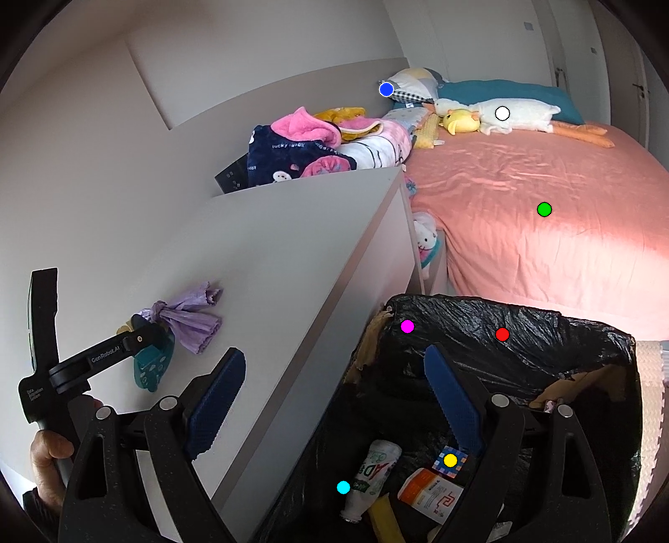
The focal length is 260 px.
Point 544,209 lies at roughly 54.4 cm from the camera.
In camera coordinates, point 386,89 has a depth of 132.7 cm.
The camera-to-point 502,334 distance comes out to 23.0 cm.
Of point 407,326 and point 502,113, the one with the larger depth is point 502,113.
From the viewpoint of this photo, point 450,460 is 26.8 cm away.
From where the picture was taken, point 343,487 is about 25.7 cm away.
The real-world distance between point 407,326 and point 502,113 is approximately 137.8 cm.
